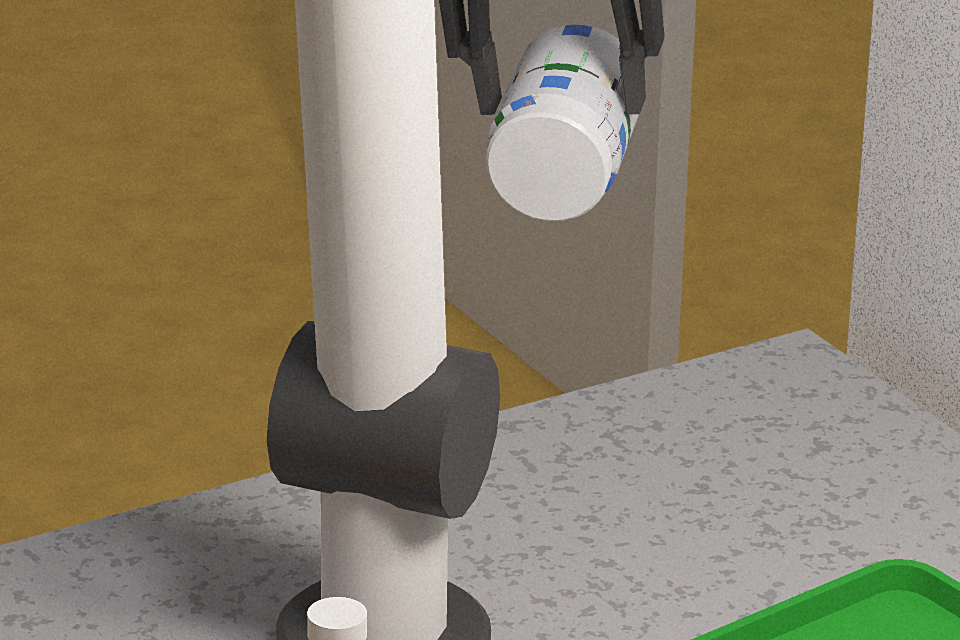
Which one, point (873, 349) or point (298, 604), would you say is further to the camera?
point (873, 349)

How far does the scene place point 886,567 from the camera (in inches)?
80.38

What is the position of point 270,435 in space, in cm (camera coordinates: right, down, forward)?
(-11.6, 6.4, 186.4)

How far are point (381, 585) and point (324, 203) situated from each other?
24.4cm

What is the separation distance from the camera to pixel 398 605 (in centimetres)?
190.5

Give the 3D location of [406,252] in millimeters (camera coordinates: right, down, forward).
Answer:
(-39, -36, 1789)

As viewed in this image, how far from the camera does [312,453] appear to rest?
6.097ft

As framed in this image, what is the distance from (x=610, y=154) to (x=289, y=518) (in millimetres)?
310

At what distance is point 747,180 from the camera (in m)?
4.851

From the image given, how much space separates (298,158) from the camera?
489.1 centimetres

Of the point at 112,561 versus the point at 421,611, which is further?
the point at 112,561

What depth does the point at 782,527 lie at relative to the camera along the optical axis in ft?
6.962

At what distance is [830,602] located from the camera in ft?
6.633

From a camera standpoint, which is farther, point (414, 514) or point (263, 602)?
point (263, 602)

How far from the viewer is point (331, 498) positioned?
1.889 m

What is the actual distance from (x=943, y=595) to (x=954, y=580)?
0.012 m

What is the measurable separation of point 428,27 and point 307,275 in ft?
9.271
